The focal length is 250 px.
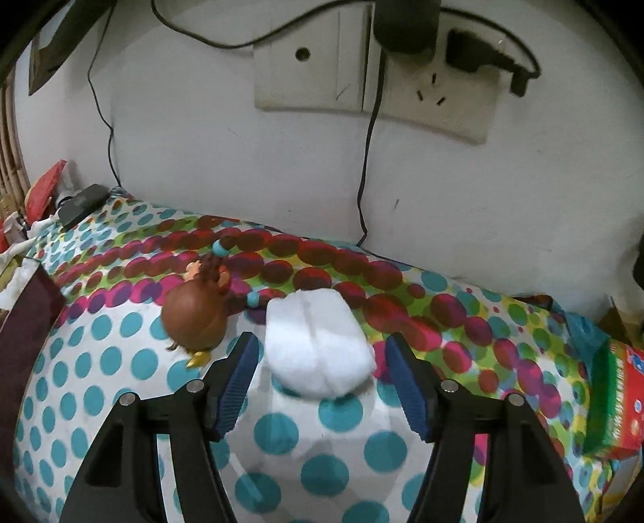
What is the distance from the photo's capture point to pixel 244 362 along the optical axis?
3.52 inches

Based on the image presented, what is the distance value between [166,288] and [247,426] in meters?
0.107

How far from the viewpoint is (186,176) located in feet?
0.902

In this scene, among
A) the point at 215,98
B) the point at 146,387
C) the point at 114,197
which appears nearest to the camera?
the point at 146,387

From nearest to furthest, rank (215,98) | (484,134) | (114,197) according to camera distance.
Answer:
1. (484,134)
2. (215,98)
3. (114,197)

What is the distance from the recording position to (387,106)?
15.0 cm

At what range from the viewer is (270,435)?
0.087 m

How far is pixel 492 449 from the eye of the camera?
0.155 feet

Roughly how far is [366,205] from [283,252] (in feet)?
0.300

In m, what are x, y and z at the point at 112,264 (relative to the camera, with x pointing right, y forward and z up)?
(-0.182, 0.160, 0.008)

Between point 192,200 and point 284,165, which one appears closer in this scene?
point 284,165

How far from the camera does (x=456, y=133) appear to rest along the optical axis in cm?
14.1

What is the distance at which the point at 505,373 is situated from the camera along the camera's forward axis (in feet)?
0.343

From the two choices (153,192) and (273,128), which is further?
(153,192)

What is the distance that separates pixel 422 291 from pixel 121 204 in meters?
0.354

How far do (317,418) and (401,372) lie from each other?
4.1 cm

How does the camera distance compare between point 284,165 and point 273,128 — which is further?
point 284,165

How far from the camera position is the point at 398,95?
0.140m

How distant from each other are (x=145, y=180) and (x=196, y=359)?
0.317m

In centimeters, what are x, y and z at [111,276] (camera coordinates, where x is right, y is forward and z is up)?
(-17.3, 15.0, -0.3)

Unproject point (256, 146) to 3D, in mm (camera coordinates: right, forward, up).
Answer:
(-63, 215, 124)

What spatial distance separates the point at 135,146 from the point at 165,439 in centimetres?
41.1

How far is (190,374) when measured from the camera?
0.105 metres
